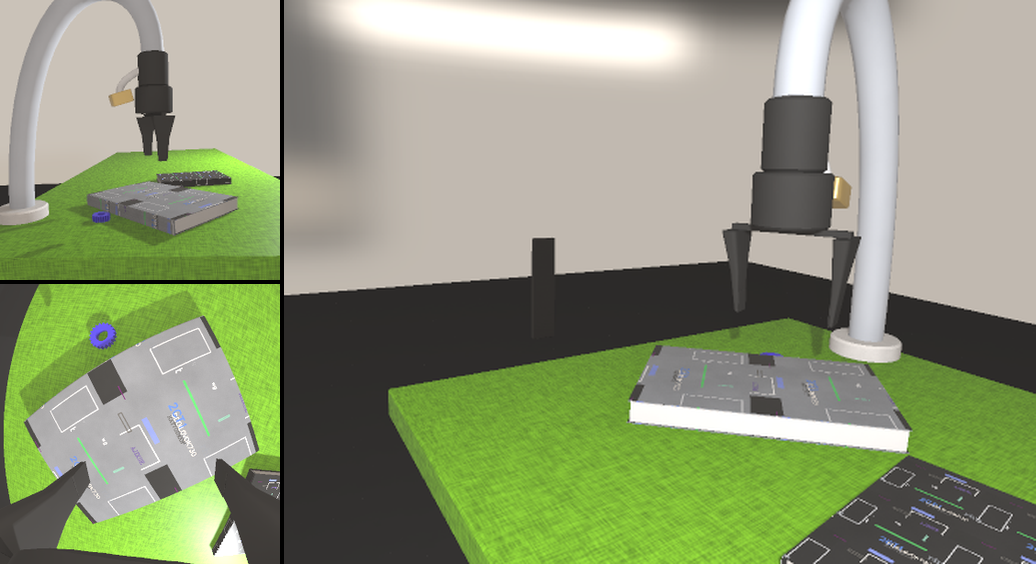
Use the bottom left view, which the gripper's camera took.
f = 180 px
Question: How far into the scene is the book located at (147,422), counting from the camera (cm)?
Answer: 17.8 centimeters

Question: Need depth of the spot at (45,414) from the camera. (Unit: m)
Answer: 0.188 meters

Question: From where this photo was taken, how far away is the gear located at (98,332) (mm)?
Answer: 177 millimeters

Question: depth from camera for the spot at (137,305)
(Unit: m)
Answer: 0.172 meters

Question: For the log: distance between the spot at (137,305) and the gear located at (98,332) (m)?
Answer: 0.053 meters

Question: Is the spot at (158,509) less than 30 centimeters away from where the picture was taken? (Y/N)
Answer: Y

